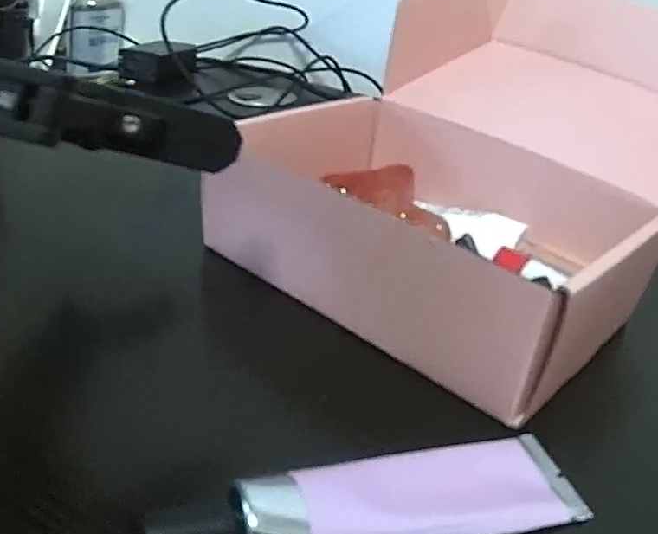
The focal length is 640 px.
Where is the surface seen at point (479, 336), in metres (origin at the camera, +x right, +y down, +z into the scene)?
(0.048, 0.022, 0.202)

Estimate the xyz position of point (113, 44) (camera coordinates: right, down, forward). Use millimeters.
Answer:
(-263, -277, 718)

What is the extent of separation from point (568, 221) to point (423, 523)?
0.179 metres

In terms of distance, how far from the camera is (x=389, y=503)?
162mm

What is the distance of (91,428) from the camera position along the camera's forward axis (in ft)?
0.629

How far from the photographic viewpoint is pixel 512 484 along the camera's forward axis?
0.176 meters

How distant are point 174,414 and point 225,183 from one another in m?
0.107

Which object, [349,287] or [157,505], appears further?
[349,287]

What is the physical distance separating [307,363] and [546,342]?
0.085 meters

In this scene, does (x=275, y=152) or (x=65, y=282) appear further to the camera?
(x=275, y=152)

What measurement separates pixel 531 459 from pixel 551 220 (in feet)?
0.457

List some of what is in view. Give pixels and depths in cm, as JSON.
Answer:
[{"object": "open pink cardboard box", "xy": [423, 288], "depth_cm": 21.3}]

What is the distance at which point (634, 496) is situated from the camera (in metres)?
0.181

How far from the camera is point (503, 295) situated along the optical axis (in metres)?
0.191

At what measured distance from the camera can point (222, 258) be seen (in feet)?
0.958

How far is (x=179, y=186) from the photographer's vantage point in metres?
0.363

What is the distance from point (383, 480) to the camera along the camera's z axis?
0.551 feet

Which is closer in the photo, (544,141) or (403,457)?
(403,457)
